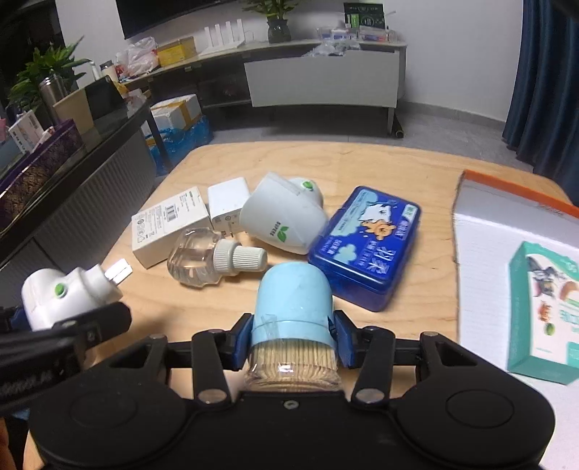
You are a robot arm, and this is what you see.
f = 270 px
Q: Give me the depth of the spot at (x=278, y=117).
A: Around 129.5 cm
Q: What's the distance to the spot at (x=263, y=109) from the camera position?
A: Around 137.6 cm
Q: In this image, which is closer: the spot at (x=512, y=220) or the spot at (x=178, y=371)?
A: The spot at (x=178, y=371)
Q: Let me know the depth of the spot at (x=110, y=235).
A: Around 45.7 cm
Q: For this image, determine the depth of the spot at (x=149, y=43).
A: Around 96.7 cm
